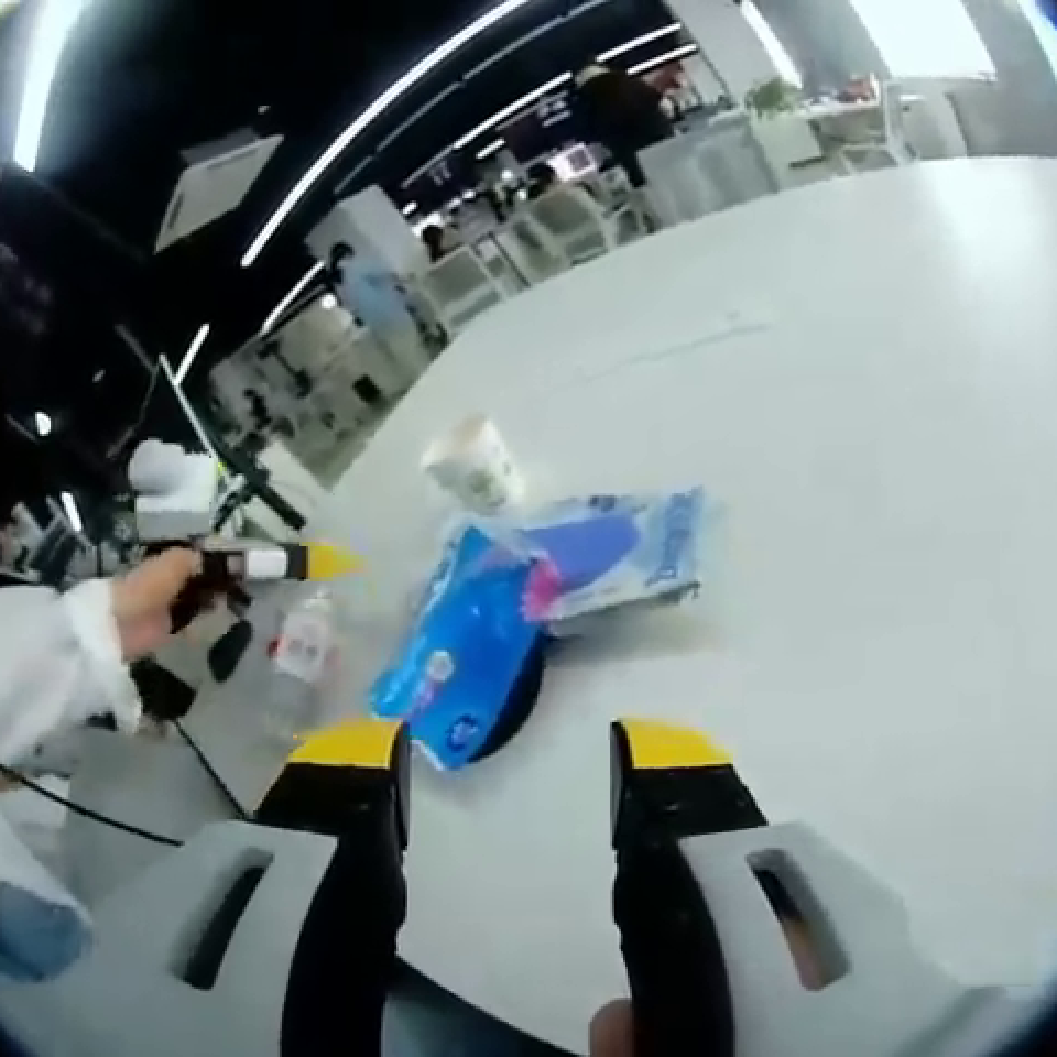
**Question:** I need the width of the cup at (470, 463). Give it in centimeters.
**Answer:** 6.1 cm.

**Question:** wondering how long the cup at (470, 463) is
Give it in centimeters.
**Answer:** 8.7 cm.

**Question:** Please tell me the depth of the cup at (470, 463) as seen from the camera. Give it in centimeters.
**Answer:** 38.6 cm.

